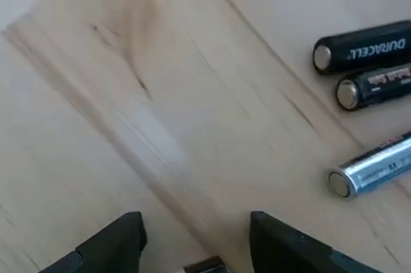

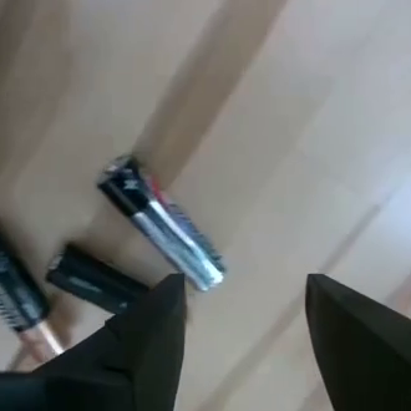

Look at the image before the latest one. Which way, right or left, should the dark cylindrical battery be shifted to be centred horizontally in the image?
Left

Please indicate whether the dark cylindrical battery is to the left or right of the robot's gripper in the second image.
Left

